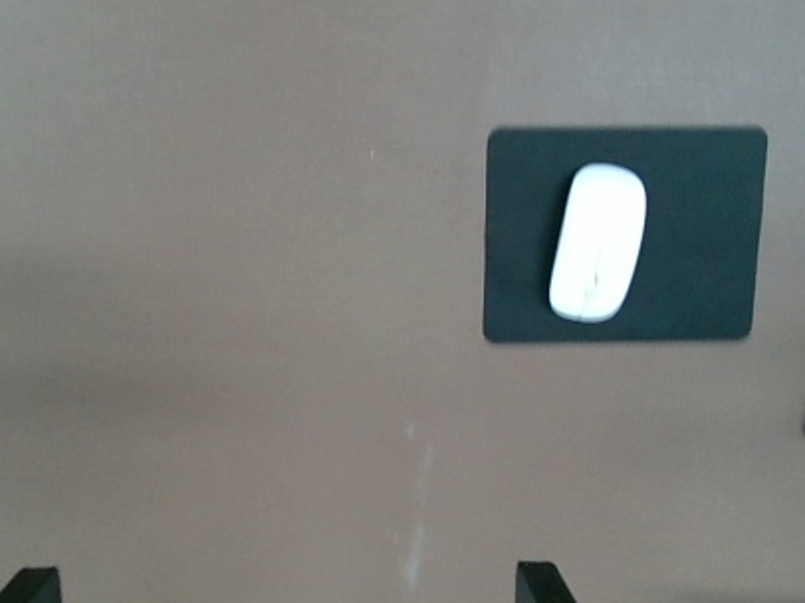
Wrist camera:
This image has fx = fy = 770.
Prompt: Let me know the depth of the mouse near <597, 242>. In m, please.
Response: 0.555 m from the camera.

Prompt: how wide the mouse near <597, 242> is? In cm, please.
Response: About 6.0 cm, judging by the image.

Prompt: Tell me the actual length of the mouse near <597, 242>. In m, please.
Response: It comes to about 0.117 m.

